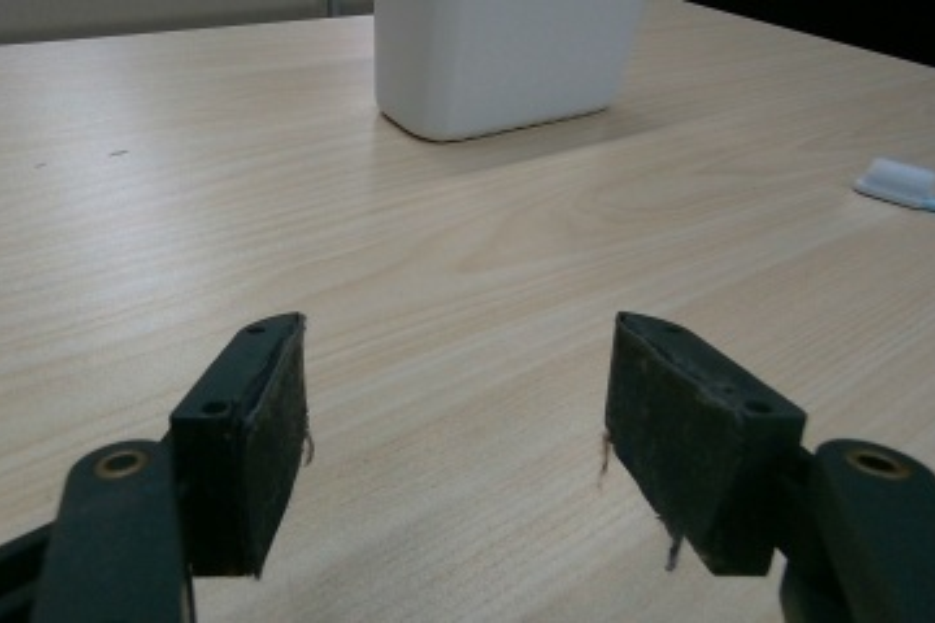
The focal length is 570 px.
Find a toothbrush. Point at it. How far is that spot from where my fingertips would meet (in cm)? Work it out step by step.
Where the fingertips would meet: pixel (460, 349), depth ≈ 11.4 cm
Toothbrush: pixel (897, 183), depth ≈ 27.7 cm
Forward = object depth − fingertip depth = 27.7 − 11.4 = 16.3 cm
Right of the fingertips ≈ 23.0 cm
Down from the fingertips ≈ -7.1 cm
Straight-line distance = √(forward² + right² + down²) = √(16.3² + 23.0² + (-7.1)²) = 29.1 cm
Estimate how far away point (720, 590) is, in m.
0.124
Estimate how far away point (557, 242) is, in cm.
22.8
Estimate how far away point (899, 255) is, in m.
0.239
